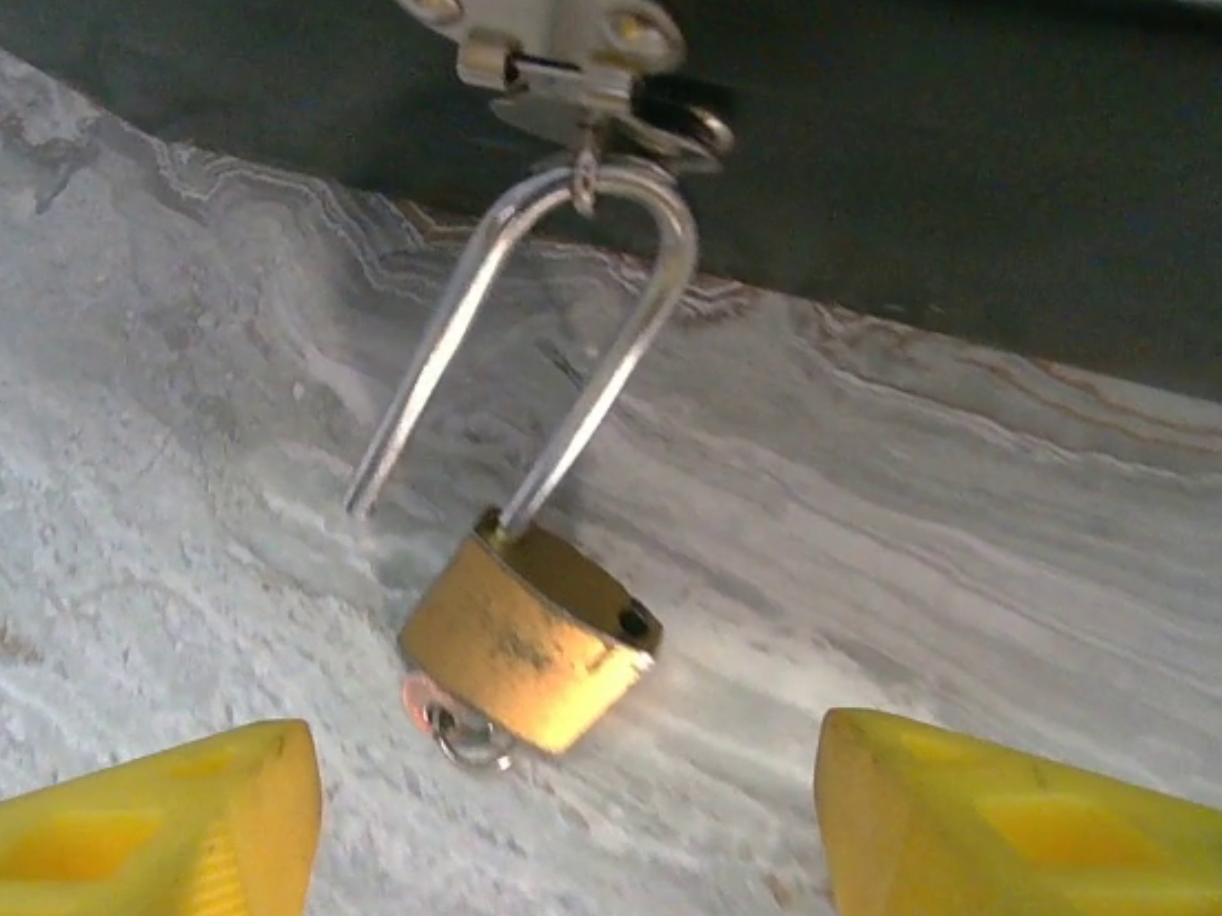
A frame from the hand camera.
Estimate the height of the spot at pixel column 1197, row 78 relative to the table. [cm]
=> About 7.9 cm.
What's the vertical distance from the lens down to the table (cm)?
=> About 13.2 cm.
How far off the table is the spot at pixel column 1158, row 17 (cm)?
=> About 8.4 cm.
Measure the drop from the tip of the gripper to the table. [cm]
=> About 3.9 cm.
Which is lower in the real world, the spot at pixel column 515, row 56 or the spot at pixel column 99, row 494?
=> The spot at pixel column 99, row 494.
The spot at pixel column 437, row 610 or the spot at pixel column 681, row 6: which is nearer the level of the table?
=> The spot at pixel column 437, row 610.
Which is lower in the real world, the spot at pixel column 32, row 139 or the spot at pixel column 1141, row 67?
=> The spot at pixel column 32, row 139.
